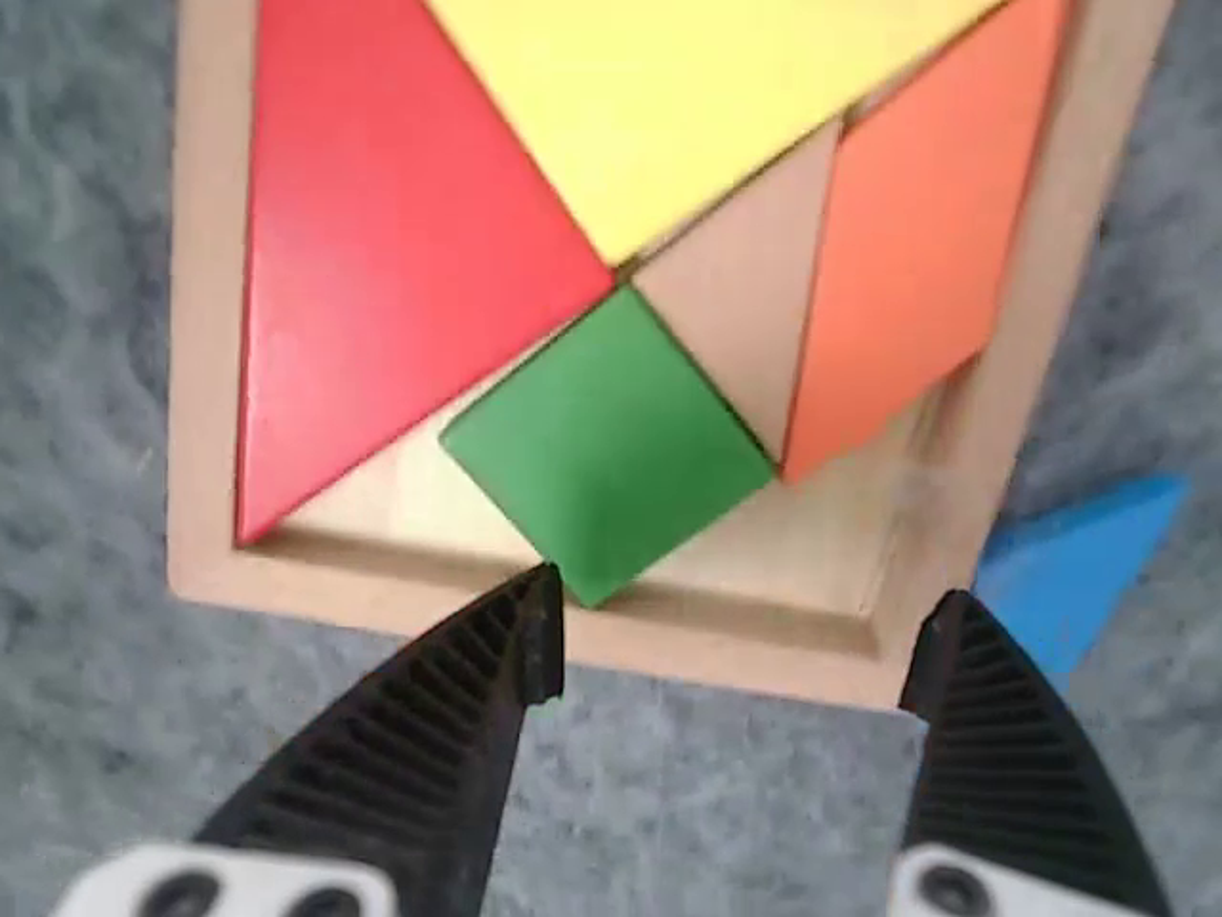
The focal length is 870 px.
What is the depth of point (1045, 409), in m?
0.14
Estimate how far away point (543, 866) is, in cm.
16.8
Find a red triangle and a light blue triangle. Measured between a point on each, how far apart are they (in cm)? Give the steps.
Red triangle: pixel (384, 287), depth ≈ 12.7 cm
Light blue triangle: pixel (1070, 562), depth ≈ 13.9 cm
Gap across the image ≈ 11.4 cm
Depth gap = 13.9 − 12.7 = 1.2 cm
Total distance = √(gap across the image² + depth gap²) = √(11.4² + 1.2²) = 11.5 cm
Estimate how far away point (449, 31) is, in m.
0.12
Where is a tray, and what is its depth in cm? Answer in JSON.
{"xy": [289, 575], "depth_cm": 14.0}
